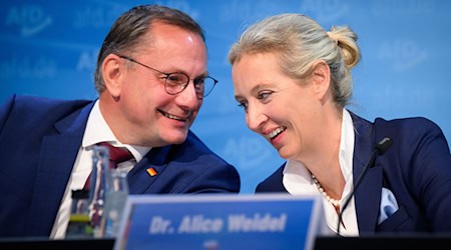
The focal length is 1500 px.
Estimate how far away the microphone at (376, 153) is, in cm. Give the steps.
Opposite edges: (388, 136), (337, 227)
Real size across the line of sight: about 29.3 cm
Size in pixels = sqrt((388 - 337)^2 + (227 - 136)^2) = 104 px
Distance from the camera = focal length * real size / size in pixels = 1500 * 29.3 / 104 = 422.6 cm
